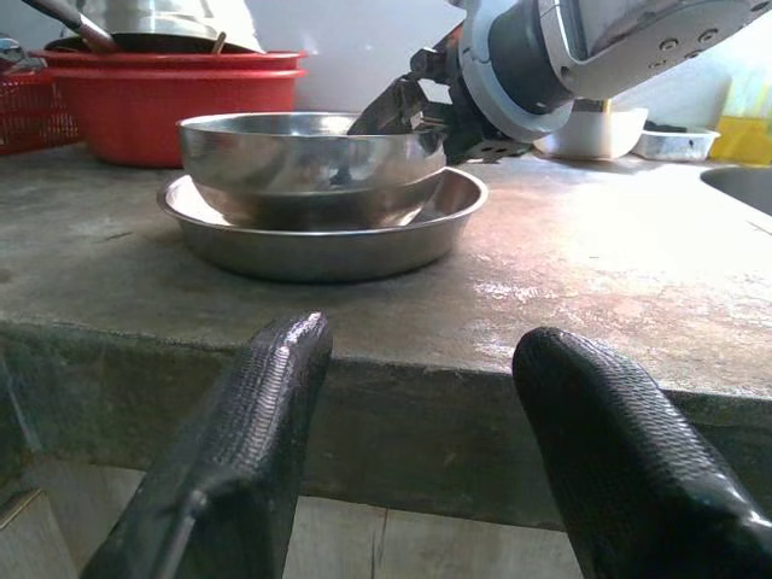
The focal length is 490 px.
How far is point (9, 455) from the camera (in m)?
0.21
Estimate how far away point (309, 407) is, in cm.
8.3
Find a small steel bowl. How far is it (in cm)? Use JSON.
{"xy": [256, 163], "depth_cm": 20.6}
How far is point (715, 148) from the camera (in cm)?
60.7
